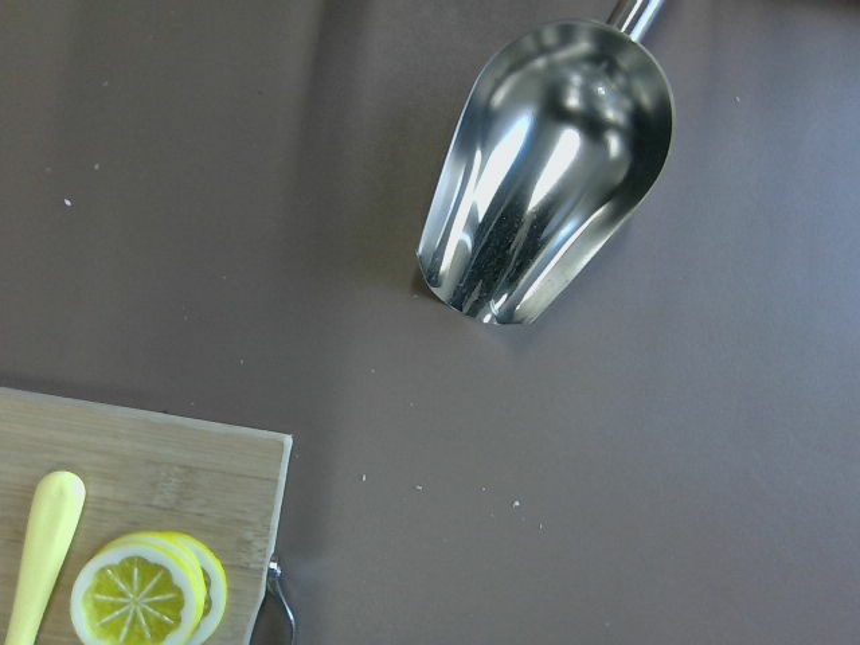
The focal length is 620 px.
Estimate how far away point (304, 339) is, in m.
0.322
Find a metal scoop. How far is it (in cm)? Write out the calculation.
Position in the image: (559, 147)
Endpoints: (460, 116), (646, 190)
Size in the image = √((646 − 460)² + (190 − 116)²) = 200 px
Actual size ≈ 9.6 cm
Depth = focal length × actual size / size in the image = 620 × 9.6 / 200 = 29.8 cm
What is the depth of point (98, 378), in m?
0.316
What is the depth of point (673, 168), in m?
0.332
